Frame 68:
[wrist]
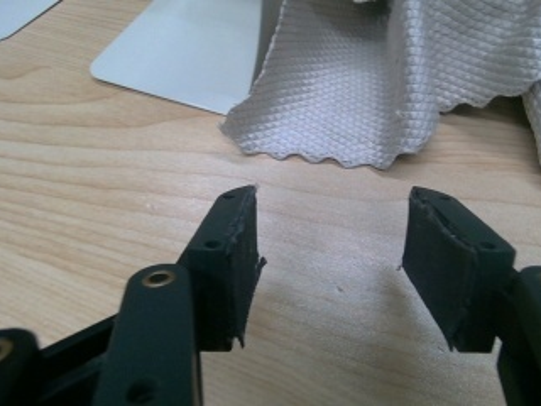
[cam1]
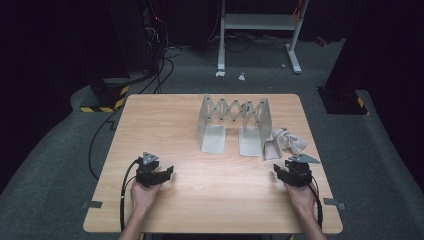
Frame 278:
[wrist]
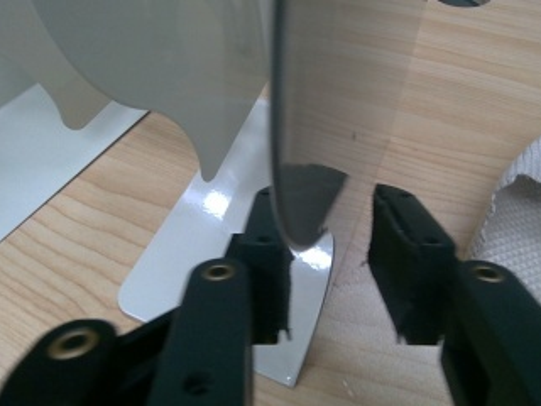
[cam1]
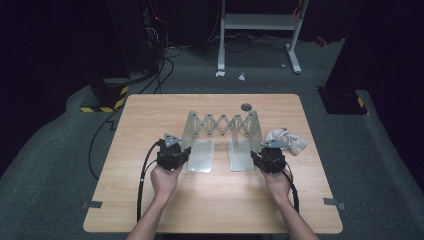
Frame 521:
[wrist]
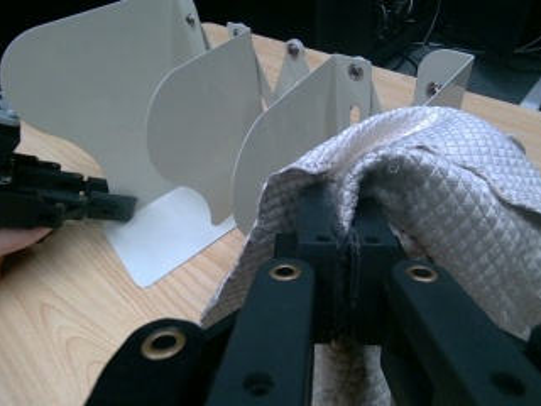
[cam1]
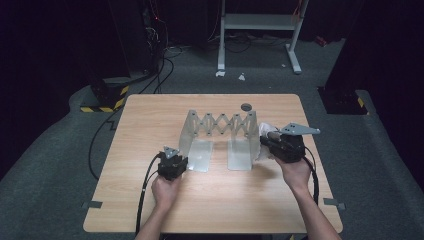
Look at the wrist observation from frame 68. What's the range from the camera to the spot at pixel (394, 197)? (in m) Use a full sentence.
The range from the camera to the spot at pixel (394, 197) is 0.13 meters.

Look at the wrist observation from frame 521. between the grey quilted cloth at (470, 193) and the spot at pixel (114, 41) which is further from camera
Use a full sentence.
Between the grey quilted cloth at (470, 193) and the spot at pixel (114, 41), the object deeper in the scene is the spot at pixel (114, 41).

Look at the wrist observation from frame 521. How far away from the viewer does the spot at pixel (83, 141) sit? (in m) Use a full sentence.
The camera depth at the spot at pixel (83, 141) is 0.31 meters.

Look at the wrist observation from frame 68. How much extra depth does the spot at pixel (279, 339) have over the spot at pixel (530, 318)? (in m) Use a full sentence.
Compared with the spot at pixel (530, 318), the spot at pixel (279, 339) is farther from the lens by 0.05 meters.

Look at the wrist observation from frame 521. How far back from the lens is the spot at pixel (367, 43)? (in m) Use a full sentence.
The image puts the spot at pixel (367, 43) at a depth of 1.50 meters.

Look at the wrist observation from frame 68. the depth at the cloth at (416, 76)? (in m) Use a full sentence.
Measured from the camera, the cloth at (416, 76) is 0.12 meters away.

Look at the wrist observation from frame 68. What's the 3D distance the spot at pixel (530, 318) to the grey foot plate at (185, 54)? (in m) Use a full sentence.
The direct distance between the spot at pixel (530, 318) and the grey foot plate at (185, 54) works out to 0.18 meters.

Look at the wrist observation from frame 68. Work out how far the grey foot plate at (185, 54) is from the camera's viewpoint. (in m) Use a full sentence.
Looking through the camera, the grey foot plate at (185, 54) is about 0.18 meters away.

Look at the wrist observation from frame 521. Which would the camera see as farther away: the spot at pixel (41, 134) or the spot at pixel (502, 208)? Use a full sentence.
Checking the spot at pixel (41, 134) against the spot at pixel (502, 208), the farther from the camera turns out to be the spot at pixel (41, 134).

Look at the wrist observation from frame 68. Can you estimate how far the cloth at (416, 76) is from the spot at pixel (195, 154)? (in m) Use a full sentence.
The segment joining the spot at pixel (195, 154) and the cloth at (416, 76) has a length of 0.09 meters.

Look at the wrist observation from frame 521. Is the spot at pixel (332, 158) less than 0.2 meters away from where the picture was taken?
Yes.

